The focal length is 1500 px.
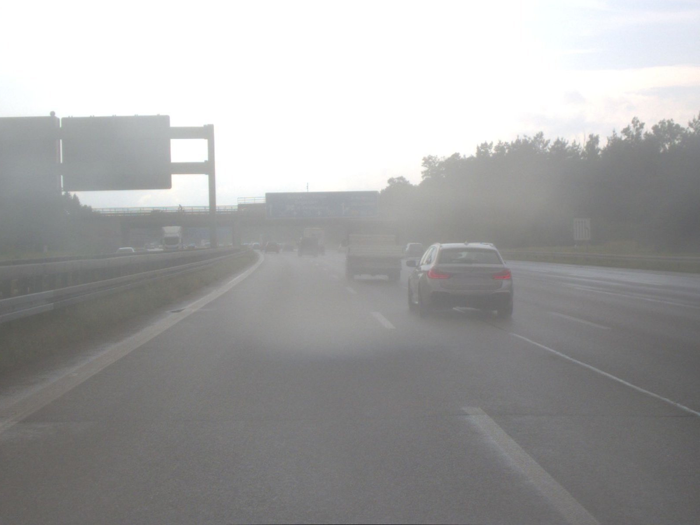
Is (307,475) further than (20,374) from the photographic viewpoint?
No

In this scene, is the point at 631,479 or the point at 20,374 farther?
the point at 20,374

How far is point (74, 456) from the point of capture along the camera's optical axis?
10459 mm

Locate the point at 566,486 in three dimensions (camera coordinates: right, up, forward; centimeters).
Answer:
(130, -133, 899)

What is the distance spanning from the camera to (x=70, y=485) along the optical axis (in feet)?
30.1

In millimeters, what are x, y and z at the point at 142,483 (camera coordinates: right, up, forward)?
(-1286, -1360, 9289)

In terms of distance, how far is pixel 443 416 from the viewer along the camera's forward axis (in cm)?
1256

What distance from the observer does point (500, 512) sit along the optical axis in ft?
27.6

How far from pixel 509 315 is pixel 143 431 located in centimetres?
1657

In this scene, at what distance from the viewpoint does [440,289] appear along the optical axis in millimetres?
27630

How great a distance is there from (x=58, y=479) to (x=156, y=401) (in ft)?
14.5

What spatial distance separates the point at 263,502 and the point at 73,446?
303 cm

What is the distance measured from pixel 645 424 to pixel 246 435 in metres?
3.28

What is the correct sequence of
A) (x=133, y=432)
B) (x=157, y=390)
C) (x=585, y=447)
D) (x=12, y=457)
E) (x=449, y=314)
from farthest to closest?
(x=449, y=314)
(x=157, y=390)
(x=133, y=432)
(x=585, y=447)
(x=12, y=457)

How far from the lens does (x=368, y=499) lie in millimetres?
8708

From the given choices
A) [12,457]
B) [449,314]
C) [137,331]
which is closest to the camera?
[12,457]

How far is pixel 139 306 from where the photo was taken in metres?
29.4

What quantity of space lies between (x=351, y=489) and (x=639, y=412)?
196 inches

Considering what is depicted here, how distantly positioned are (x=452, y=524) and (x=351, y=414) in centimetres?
526

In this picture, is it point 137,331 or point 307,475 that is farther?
point 137,331

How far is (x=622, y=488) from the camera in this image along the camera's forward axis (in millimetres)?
8976

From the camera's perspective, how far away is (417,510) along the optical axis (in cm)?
846

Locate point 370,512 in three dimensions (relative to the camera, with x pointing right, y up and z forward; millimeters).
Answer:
(115, -1382, 8326)
